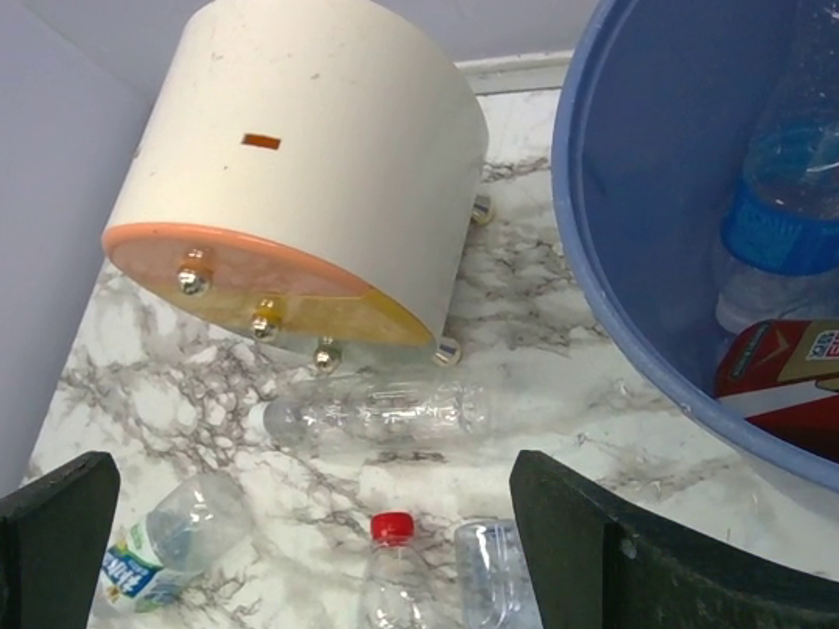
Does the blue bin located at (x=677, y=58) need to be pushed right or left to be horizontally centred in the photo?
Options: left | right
left
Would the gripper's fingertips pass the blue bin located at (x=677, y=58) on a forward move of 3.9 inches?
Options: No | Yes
No
